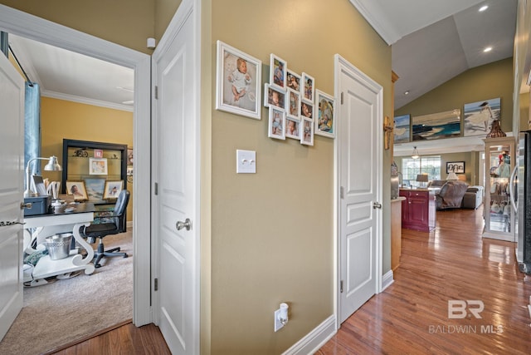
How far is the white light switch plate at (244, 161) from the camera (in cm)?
115.5
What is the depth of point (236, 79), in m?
1.121
